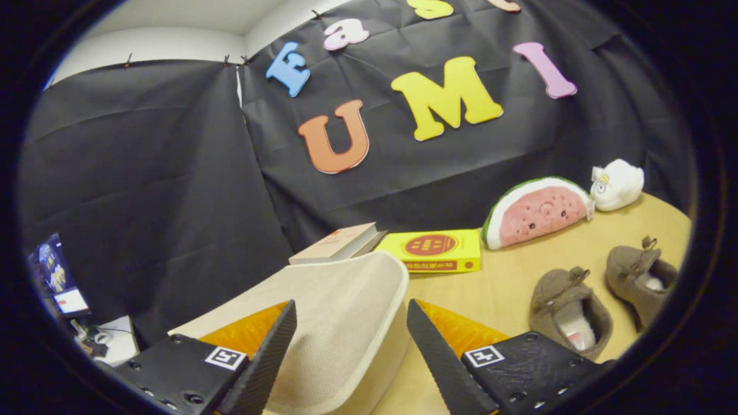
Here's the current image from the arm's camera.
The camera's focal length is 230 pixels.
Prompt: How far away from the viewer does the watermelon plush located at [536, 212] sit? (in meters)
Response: about 0.431 meters

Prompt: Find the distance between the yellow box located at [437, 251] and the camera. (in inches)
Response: about 19.1 inches

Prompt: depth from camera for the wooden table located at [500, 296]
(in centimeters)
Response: about 32.4 centimeters

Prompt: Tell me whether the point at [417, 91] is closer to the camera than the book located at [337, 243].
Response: no

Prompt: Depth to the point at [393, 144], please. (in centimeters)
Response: about 84.1 centimeters

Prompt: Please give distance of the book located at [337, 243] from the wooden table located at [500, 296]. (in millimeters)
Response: about 440 millimeters

